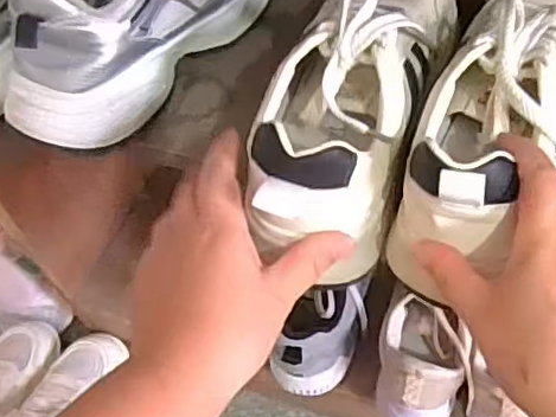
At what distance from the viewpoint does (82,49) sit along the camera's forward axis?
43.2cm

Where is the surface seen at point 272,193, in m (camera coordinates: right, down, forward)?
(-0.002, -0.008, 0.340)

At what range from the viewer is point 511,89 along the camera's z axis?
350 millimetres

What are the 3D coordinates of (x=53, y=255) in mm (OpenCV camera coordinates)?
(-242, 48, 790)

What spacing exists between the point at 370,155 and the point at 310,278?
7.0 cm

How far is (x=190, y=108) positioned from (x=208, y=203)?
0.160 m

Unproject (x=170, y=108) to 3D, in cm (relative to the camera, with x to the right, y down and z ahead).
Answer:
(-7.6, -7.2, 49.4)

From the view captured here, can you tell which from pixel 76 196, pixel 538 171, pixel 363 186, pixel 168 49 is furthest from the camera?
pixel 76 196

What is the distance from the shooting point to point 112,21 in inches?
16.99

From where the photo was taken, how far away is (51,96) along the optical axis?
0.446m

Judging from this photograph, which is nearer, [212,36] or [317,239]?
[317,239]

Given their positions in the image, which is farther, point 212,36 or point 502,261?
point 212,36

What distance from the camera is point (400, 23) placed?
38.6 cm

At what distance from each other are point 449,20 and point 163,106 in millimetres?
209

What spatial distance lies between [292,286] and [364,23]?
15.3cm

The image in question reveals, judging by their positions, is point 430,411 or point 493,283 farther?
point 430,411

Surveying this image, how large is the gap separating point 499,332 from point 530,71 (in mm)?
142

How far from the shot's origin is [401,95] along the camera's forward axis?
376 millimetres

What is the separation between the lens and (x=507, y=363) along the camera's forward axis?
0.298m

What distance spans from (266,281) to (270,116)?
96 mm

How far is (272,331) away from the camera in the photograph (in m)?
0.343

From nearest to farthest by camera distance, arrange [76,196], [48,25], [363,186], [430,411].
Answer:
[363,186] → [48,25] → [430,411] → [76,196]

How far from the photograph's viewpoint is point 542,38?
1.233 feet
